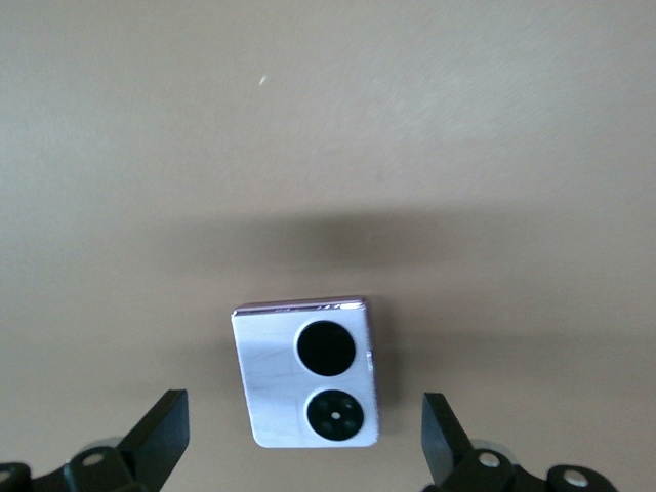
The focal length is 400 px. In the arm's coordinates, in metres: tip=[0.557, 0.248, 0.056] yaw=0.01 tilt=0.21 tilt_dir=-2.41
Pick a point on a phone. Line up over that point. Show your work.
Phone: pixel (270, 374)
Spot straight below the gripper: (325, 349)
Offset right in the image: about -0.031 m
Offset up in the image: about -0.017 m
Image right, in the arm's axes = (cos(yaw), sin(yaw)) = (cos(0.01), sin(0.01)) = (1.000, 0.010)
Image up, in the arm's axes = (-sin(yaw), cos(yaw)) = (-0.010, 1.000)
Move = offset right * image right + offset up * image up = -0.031 * (1.000, 0.010) + (-0.017) * (-0.010, 1.000) = (-0.031, -0.017) m
Goal = tip + move = (0.557, 0.248) + (-0.031, -0.017) = (0.526, 0.231) m
Length of the move = sqrt((-0.031)^2 + (-0.017)^2) = 0.035 m
Lined up already (within 0.02 m)? 0.035 >= 0.02, so no
